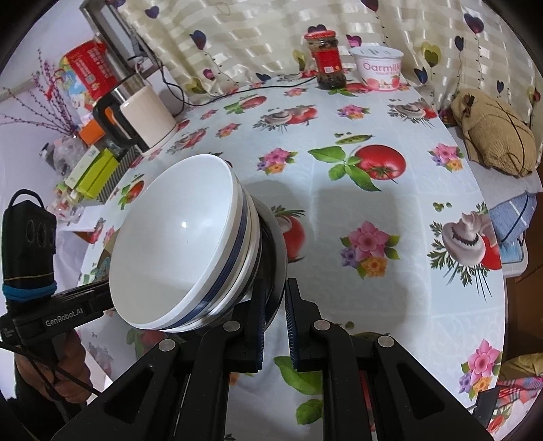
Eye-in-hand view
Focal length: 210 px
Prompt: How far away does pixel (201,208) sit from the point where this was shot (cm)?
Response: Approx. 14.5 centimeters.

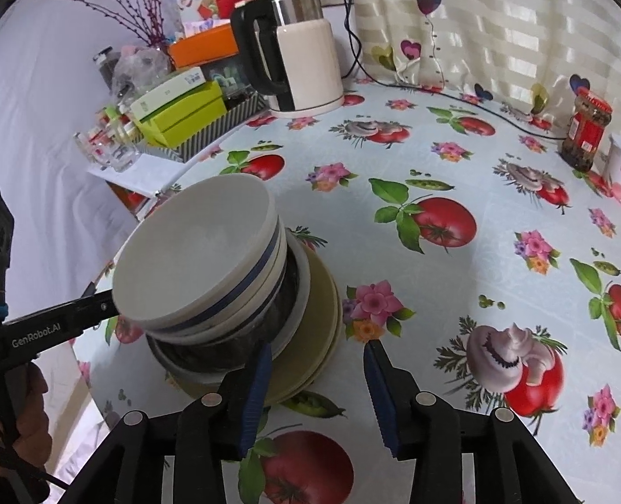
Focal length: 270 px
Prompt: How far away does pixel (130,83) sit from the point where this was shot (cm)?
Response: Approx. 61.0 centimeters.

